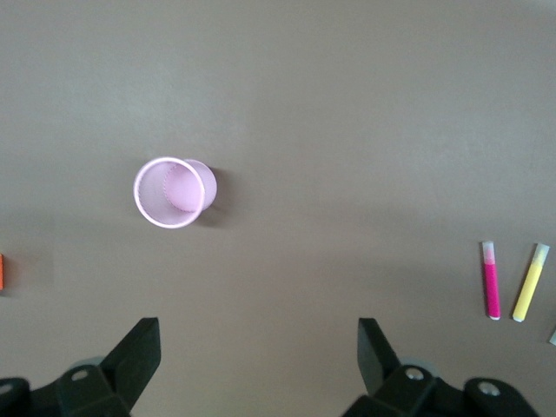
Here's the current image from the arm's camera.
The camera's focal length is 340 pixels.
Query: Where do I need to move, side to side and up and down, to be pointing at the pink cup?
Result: 152 mm to the left and 67 mm up
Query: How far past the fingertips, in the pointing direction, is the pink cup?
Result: 359 mm
